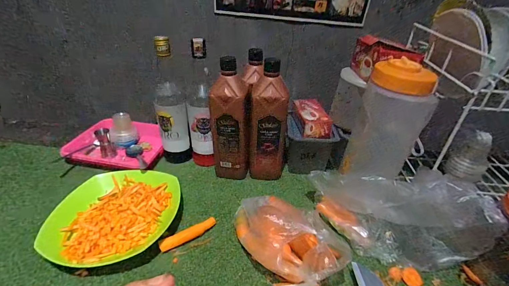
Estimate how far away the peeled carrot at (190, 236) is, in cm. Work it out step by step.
Endpoints: (159, 248), (216, 221)
Physical span ≈ 11.1 cm
Apparent span = √((216 - 159)² + (248 - 221)²) = 63 px
Focal length ≈ 260 px
Depth = focal length × physical span / apparent span = 260 × 11.1 / 63 = 45.8 cm
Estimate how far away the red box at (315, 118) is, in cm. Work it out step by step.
Endpoints: (312, 98), (312, 138)
Physical span ≈ 9.1 cm
Apparent span = 138 - 98 = 40 px
Depth = focal length × physical span / apparent span = 260 × 9.1 / 40 = 59.1 cm
